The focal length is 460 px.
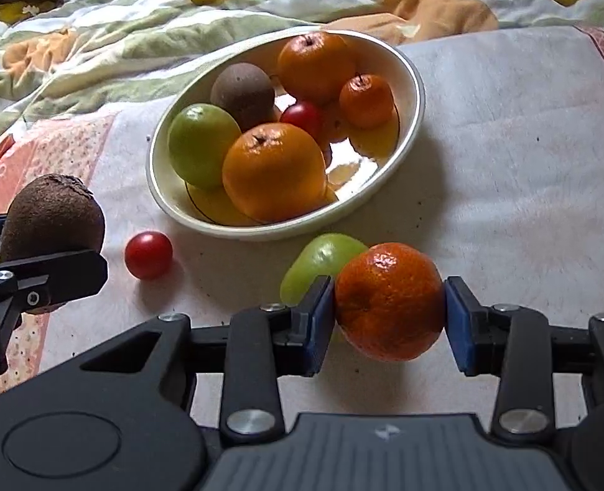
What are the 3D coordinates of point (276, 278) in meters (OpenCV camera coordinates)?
(-0.016, 0.020, 0.279)

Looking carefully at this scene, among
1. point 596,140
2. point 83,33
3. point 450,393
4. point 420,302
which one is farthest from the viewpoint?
point 83,33

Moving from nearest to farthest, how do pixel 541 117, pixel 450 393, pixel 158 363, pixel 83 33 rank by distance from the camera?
pixel 158 363
pixel 450 393
pixel 541 117
pixel 83 33

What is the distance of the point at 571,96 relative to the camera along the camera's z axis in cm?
28.8

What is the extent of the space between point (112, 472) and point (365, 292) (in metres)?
0.092

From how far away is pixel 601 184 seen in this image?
0.803ft

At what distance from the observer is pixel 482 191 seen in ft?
0.885

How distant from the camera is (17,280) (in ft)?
0.465

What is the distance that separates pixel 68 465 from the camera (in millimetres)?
50

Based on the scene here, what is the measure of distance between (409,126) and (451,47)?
0.135 metres

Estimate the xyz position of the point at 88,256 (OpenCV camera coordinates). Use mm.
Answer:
(-85, 7, 171)

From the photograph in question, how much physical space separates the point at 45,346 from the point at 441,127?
0.332 meters

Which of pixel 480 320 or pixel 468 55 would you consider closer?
pixel 480 320

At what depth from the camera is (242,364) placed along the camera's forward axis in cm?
8.1

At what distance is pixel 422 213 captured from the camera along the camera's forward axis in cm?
27.4

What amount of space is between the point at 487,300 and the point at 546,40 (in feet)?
0.809

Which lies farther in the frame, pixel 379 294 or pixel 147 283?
pixel 147 283

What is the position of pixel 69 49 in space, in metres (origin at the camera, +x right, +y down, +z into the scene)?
(-0.592, -0.444, 0.963)

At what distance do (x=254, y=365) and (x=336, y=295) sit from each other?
60 millimetres

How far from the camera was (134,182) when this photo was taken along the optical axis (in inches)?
14.41

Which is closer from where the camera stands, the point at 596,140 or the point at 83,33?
the point at 596,140

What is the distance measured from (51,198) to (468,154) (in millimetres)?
247

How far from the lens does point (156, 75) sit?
820mm
